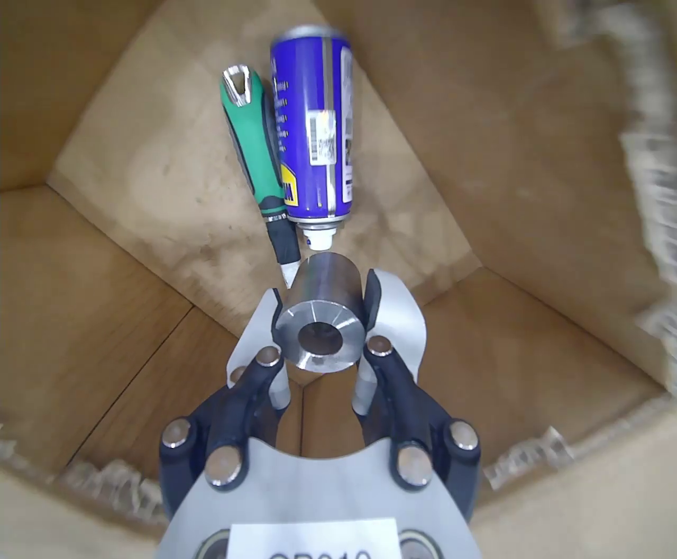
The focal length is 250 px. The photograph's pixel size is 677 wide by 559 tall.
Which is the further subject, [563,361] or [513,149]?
[563,361]

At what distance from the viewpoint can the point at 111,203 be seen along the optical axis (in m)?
0.188

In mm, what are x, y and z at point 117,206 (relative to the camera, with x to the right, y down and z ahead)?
(-164, -55, 190)

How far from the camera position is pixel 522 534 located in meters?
0.113

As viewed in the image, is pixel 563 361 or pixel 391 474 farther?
pixel 563 361

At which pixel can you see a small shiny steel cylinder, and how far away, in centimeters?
[322,324], 10.4 centimeters

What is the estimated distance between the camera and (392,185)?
0.196m

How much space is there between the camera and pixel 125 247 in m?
0.204

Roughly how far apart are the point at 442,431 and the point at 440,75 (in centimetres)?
13.2

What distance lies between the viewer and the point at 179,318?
0.690 ft

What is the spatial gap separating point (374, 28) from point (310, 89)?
0.041 meters

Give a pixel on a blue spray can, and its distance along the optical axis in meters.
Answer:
(316, 144), 0.142 meters

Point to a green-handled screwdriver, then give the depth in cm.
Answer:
[253, 154], 15.9 cm

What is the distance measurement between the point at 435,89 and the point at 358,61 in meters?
0.076

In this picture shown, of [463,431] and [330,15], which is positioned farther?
[330,15]

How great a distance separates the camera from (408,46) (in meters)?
0.105

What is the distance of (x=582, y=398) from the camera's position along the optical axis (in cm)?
11.4

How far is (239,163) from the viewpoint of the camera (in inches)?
6.60

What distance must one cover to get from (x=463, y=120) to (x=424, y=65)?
0.095 ft

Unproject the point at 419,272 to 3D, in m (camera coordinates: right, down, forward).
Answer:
(0.078, -0.004, 0.232)
